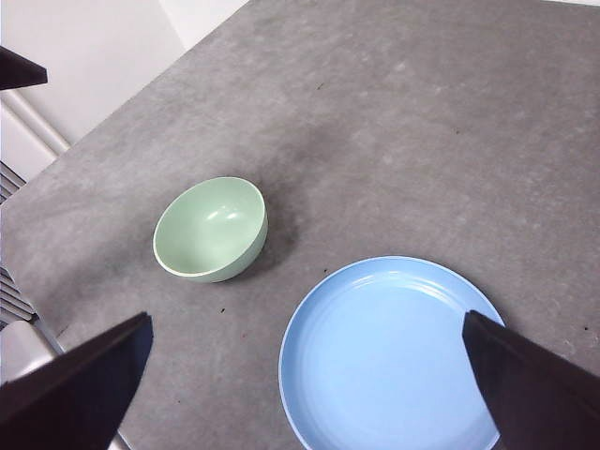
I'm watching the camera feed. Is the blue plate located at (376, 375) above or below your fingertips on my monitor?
The blue plate located at (376, 375) appears below the fingertips in the image.
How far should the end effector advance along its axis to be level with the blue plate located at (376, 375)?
Roughly 20.0 cm.
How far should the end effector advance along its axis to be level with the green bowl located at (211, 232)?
Roughly 39.9 cm.
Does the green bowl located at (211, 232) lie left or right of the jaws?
Going by the photo, left.
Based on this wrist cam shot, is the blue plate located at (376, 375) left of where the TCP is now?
no
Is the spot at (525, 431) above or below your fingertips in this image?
In the image, the spot at (525, 431) is below the fingertips.
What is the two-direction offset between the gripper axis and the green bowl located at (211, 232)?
The gripper should go 12.4 cm to the left and 13.5 cm down.
